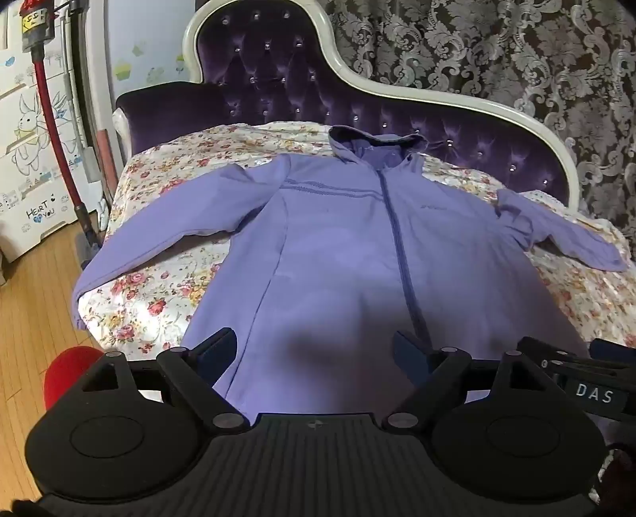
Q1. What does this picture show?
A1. It shows a light purple jacket laid out on a floral-covered bed, with a black gripper in the foreground.

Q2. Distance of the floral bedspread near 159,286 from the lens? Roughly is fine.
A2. It's about 0.34 m away.

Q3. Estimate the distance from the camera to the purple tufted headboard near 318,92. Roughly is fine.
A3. I'd say 0.80 m.

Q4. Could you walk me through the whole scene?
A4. A light purple zip-up jacket is spread out on a bed with a flowery cover, in front of a dark purple tufted headboard with a cream frame. Patterned curtains hang behind it, and on the left there is a wood-look floor, a white surface with drawings on it and a red and grey stick-like appliance. Black gripper parts fill the bottom of the view.

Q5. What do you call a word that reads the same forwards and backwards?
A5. It is called a palindrome.

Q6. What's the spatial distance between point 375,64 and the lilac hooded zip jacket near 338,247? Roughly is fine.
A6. I'd say 0.70 m.

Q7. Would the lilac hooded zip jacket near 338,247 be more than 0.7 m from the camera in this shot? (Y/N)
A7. N

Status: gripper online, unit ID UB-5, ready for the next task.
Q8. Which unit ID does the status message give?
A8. UB-5

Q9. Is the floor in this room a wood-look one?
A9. Yes, the bit of floor visible on the left has a light wood look.

